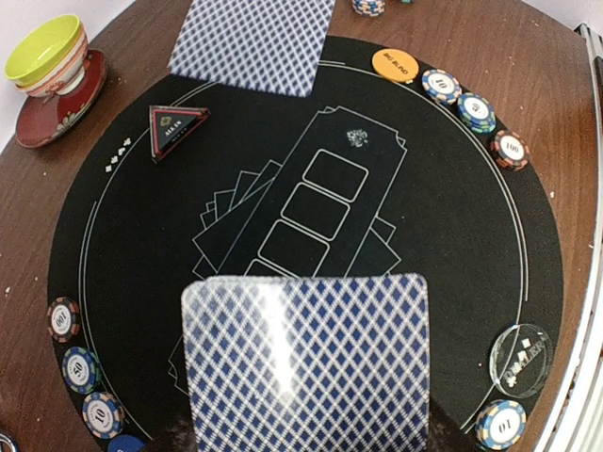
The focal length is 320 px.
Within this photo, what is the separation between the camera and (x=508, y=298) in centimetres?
21.8

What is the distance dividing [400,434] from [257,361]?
3.9 centimetres

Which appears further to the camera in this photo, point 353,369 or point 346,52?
point 346,52

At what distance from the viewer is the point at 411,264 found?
9.05 inches

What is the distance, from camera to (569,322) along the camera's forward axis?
21.0 cm

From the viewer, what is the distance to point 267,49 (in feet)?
0.349

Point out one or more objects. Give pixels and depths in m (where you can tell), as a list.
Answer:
- clear disc (519, 358)
- red-edged triangle marker (173, 128): 0.267 m

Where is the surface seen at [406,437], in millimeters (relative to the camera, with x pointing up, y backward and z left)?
(-48, -62, -23)

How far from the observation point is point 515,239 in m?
0.232

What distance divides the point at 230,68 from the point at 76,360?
0.256 metres

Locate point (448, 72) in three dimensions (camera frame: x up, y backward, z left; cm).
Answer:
(17.7, -29.1, -15.0)

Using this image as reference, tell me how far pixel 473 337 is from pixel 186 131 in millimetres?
302

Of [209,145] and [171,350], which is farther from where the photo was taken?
[209,145]

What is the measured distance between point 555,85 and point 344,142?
30.8cm

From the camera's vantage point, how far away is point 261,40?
10.6cm

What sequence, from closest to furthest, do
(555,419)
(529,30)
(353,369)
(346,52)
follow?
(353,369)
(555,419)
(346,52)
(529,30)

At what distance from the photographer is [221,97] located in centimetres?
28.2

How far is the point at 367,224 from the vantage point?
0.240 m
